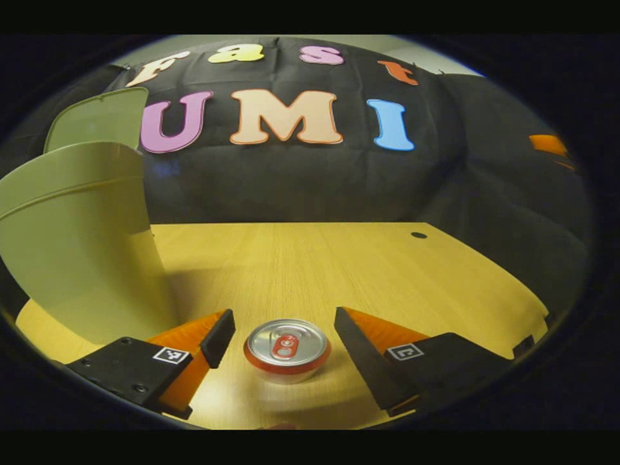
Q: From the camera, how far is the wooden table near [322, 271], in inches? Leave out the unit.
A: 15.6
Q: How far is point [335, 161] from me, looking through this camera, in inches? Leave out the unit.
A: 24.7
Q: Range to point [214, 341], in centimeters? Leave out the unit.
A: 9.6
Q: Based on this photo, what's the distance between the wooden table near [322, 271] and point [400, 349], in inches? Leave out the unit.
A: 12.7
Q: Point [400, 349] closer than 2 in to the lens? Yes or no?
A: No
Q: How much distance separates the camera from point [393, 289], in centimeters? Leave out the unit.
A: 34.4
